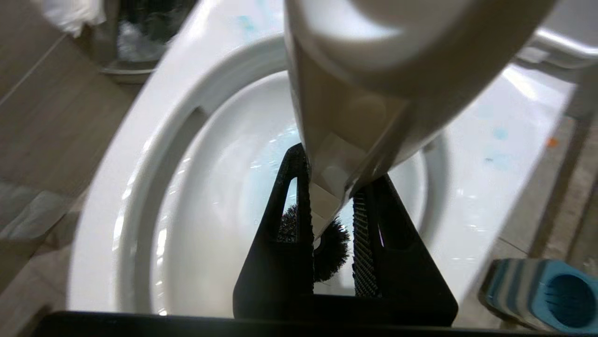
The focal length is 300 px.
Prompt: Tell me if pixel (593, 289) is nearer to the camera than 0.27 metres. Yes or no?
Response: No.

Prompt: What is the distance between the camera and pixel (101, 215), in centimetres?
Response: 28.2 centimetres.

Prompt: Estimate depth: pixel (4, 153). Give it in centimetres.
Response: 53.1 centimetres.

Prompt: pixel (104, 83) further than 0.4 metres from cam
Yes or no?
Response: Yes.

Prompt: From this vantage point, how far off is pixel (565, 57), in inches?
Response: 10.9 inches.

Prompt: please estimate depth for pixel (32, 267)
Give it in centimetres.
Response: 68.0 centimetres.

